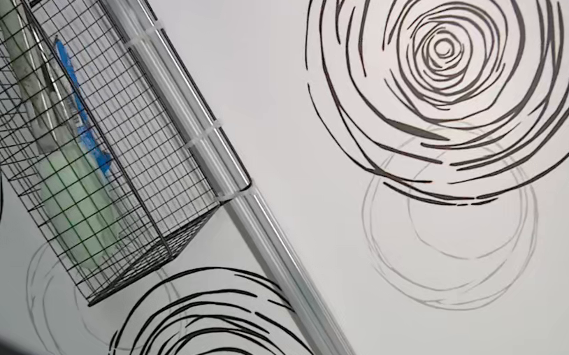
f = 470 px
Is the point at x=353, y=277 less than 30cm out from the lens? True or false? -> false
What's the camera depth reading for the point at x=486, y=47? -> 48.9cm
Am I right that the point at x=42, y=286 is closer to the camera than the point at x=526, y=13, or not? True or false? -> false
